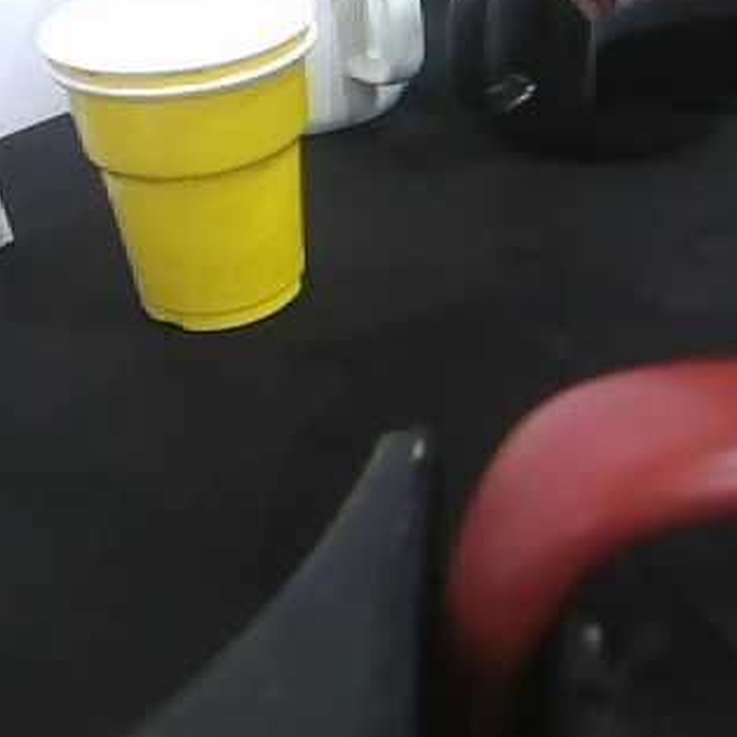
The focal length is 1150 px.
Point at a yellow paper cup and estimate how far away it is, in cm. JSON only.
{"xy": [181, 69], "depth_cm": 28.1}
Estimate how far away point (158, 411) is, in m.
0.290
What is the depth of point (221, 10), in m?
0.315
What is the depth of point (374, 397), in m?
0.289
